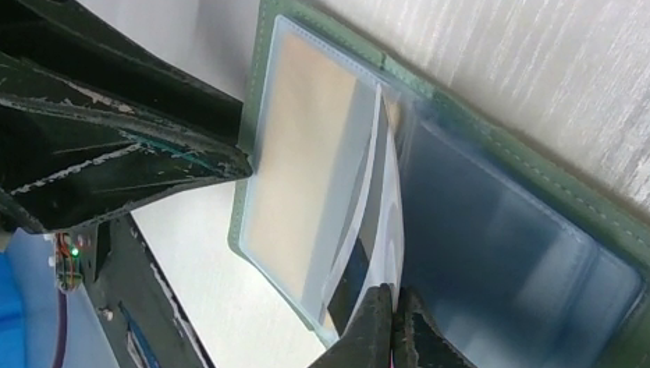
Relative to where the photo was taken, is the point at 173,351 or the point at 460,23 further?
the point at 173,351

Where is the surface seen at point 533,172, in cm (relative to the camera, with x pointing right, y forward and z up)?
(4.6, 12.7, 0.3)

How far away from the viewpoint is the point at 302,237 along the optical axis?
0.20 metres

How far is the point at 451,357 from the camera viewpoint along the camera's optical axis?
3.71 inches

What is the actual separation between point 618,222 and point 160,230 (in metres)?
0.27

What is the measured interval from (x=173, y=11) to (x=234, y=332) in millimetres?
148

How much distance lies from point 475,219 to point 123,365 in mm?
350

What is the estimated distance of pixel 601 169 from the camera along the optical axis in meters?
0.12

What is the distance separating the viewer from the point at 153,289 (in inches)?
14.14

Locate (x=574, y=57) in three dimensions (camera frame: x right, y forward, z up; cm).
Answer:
(5.2, 12.2, 2.6)

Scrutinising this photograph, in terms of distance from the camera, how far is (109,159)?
0.22 m

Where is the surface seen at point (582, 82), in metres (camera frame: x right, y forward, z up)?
(0.053, 0.121, 0.021)

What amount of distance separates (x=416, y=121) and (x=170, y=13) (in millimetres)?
182

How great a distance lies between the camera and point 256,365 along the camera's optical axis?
26.1 centimetres

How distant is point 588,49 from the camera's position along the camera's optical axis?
119 mm

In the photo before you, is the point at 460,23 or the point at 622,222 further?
the point at 460,23

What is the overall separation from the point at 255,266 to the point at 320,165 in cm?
7.1

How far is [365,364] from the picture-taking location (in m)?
0.09

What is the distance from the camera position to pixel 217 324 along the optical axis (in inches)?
11.41

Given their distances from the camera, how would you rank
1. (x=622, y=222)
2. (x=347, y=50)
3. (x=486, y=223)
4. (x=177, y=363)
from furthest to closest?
(x=177, y=363) → (x=347, y=50) → (x=486, y=223) → (x=622, y=222)

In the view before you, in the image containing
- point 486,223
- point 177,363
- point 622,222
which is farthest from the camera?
point 177,363

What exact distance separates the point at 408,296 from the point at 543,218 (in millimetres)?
34

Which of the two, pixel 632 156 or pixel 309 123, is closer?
pixel 632 156
